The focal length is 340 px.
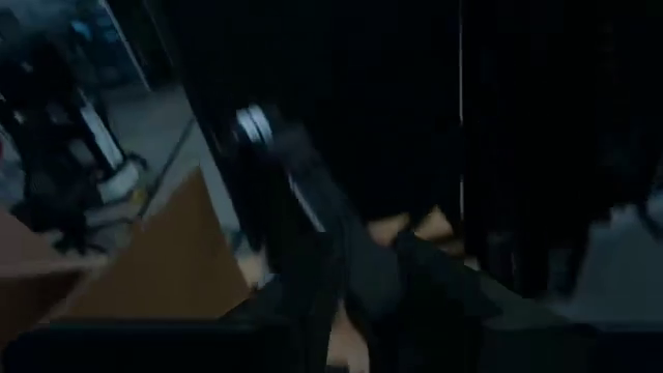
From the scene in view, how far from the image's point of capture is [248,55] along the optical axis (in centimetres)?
80.3

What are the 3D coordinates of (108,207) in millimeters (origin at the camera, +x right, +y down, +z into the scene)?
(-1875, 149, 2759)

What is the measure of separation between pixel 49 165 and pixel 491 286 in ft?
9.637

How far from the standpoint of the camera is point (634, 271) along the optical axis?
1.362m

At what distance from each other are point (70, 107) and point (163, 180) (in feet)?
2.859

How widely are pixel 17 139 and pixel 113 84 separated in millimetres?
2011

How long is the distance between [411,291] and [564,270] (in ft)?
2.664

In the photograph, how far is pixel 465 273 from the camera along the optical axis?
7.6 centimetres

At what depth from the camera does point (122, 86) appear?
13.134 ft

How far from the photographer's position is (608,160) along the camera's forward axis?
62.7 centimetres

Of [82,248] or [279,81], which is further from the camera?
[82,248]

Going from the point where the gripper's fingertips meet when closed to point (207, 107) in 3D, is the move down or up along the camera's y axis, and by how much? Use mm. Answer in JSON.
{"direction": "up", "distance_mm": 237}

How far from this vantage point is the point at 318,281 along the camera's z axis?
2.80 inches

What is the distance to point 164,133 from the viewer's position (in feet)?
12.541

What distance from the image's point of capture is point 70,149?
254.6cm

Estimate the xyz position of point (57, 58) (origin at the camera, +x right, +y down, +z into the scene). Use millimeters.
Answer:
(-2093, -992, 2509)

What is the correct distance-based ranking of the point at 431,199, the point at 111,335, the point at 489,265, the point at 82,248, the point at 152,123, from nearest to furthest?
the point at 111,335, the point at 489,265, the point at 431,199, the point at 82,248, the point at 152,123

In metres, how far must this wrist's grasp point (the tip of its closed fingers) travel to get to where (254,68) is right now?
0.798

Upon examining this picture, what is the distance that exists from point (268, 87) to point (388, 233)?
1.519 feet

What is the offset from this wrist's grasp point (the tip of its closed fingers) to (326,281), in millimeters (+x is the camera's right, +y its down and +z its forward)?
(-12, 1, -36)

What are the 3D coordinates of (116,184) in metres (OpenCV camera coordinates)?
(-1.875, -0.041, 2.865)

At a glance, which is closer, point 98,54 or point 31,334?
point 31,334

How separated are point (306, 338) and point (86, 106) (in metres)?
3.346

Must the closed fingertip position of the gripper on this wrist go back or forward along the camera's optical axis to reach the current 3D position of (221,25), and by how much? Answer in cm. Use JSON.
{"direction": "forward", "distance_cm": 67.5}

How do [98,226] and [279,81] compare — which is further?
[98,226]

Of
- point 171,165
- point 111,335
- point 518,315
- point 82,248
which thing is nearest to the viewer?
point 111,335

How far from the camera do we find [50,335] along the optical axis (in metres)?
0.034
